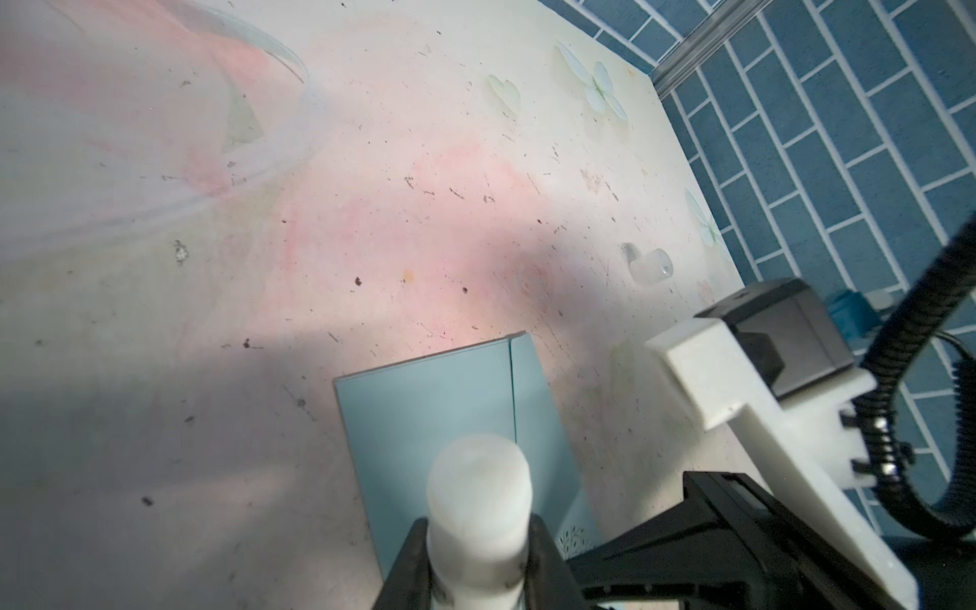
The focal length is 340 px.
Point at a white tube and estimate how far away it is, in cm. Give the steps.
Location: (479, 484)
Endpoints: (429, 521), (528, 522)
Size in pixels = sqrt((528 - 429)^2 + (522 - 521)^2) = 99 px
Real size ≈ 2.0 cm
Distance = focal length * real size / size in pixels = 340 * 2.0 / 99 = 6.9 cm
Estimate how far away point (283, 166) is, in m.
0.151
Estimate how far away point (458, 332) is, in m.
0.176
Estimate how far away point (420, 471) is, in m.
0.141
